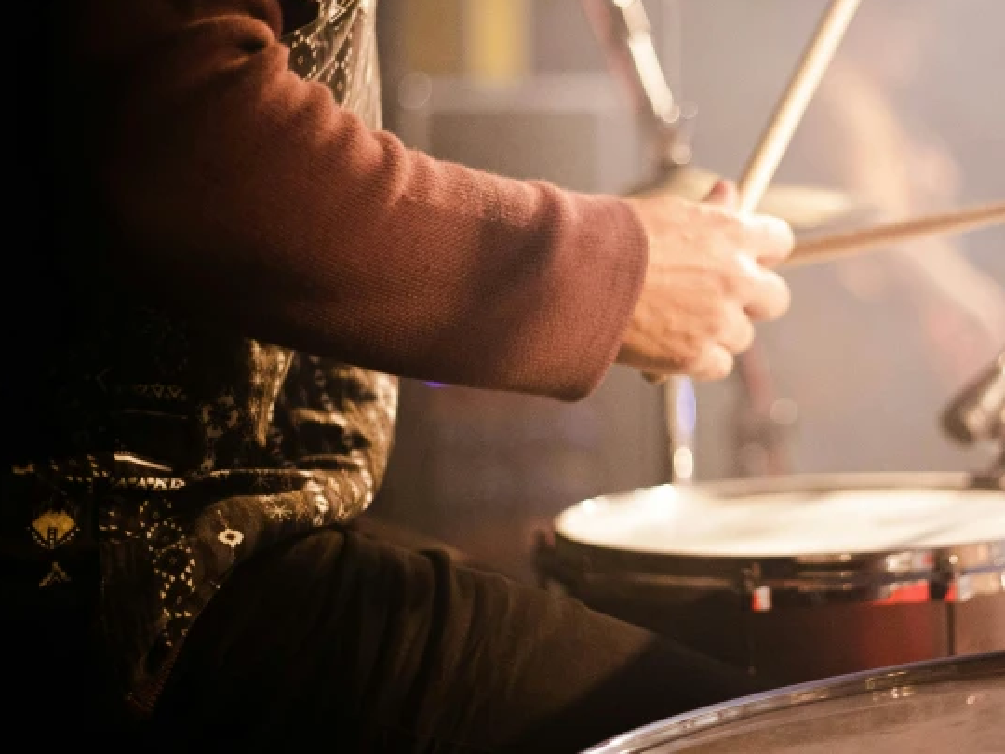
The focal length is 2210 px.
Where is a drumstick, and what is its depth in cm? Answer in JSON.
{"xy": [816, 58], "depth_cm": 148.4}
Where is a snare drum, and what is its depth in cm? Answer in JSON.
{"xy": [849, 568], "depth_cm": 137.2}
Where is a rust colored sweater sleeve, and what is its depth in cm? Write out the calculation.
Pixel: (324, 198)
Opposite edges: (67, 41), (609, 365)
Apparent size = √((609 − 67)² + (365 − 41)²) = 631 px
True size ≈ 30.9 cm
Depth = focal length × true size ÷ apparent size = 2210 × 30.9 ÷ 631 = 108.2 cm
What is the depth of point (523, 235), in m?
1.133
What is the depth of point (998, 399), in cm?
176.9
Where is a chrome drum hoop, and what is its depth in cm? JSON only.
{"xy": [857, 566], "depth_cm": 137.2}
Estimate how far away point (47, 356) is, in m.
1.110
